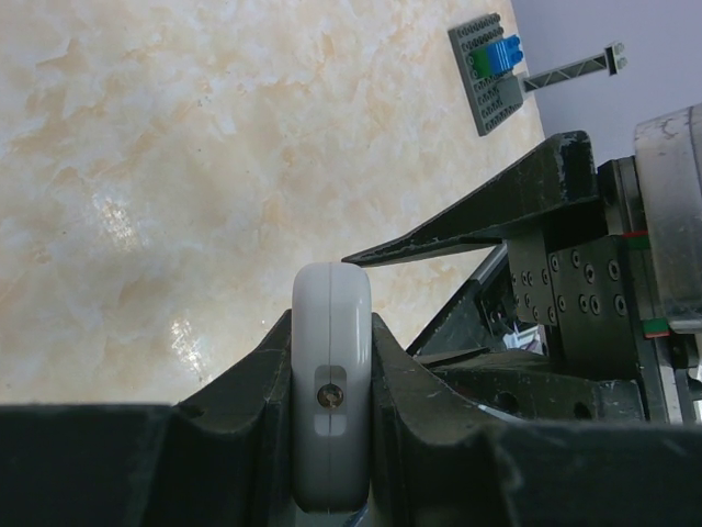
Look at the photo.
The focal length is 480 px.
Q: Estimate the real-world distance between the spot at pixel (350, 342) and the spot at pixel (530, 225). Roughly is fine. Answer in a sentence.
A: The distance of the spot at pixel (350, 342) from the spot at pixel (530, 225) is about 4 in.
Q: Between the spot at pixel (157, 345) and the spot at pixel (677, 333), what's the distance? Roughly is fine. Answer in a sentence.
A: The 3D distance between the spot at pixel (157, 345) and the spot at pixel (677, 333) comes to 10 in.
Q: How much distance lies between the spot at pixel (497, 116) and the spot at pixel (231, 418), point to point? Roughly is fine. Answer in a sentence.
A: The distance of the spot at pixel (497, 116) from the spot at pixel (231, 418) is about 24 in.
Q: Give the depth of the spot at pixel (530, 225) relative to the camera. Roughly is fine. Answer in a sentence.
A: The spot at pixel (530, 225) lies at roughly 7 in from the camera.
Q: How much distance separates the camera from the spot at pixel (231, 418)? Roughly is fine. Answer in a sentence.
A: The range from the camera to the spot at pixel (231, 418) is 3 in.
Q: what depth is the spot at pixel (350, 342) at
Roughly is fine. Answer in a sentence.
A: The picture puts the spot at pixel (350, 342) at a depth of 4 in.
